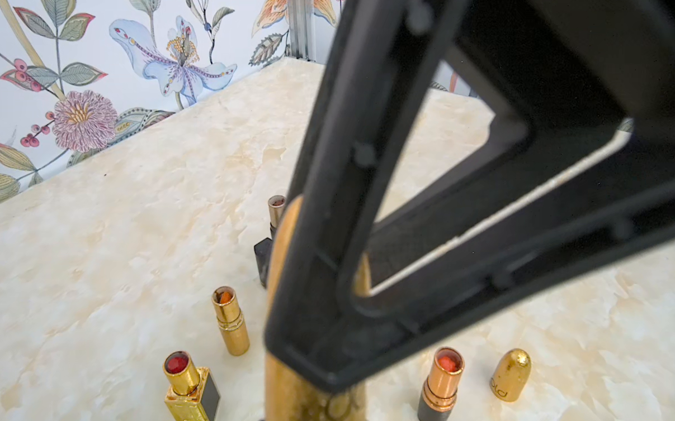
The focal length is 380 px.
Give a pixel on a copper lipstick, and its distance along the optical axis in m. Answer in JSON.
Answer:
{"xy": [440, 387], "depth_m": 0.218}

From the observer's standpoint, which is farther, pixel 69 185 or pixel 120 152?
pixel 120 152

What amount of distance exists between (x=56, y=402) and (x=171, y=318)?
95mm

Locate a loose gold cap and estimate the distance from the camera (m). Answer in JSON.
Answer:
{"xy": [508, 376], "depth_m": 0.252}

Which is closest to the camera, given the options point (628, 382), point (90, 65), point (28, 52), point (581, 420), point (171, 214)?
point (581, 420)

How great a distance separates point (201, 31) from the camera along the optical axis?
2.105ft

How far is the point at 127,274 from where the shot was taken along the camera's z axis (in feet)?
1.15

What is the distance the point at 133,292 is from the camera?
0.33m

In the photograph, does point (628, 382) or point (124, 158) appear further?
point (124, 158)

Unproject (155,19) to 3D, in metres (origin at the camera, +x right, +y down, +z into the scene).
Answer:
(-0.278, -0.271, 0.570)

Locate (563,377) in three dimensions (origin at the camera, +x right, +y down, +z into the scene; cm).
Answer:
(16.2, 11.3, 27.8)

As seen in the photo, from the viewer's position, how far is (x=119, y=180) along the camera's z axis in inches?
18.35

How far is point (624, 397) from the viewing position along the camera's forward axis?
0.27 meters

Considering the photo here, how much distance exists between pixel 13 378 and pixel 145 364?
0.331 feet

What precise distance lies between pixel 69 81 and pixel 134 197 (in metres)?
0.20

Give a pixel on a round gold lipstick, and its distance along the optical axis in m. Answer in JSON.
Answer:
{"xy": [231, 320], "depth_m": 0.264}

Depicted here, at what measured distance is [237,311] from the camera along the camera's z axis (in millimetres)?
266

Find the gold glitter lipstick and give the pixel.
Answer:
(315, 412)

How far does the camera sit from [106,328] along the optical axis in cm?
30.5

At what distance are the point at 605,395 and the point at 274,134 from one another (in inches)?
17.77

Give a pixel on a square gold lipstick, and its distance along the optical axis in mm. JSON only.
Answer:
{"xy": [189, 396], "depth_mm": 223}

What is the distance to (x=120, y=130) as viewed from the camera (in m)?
0.57
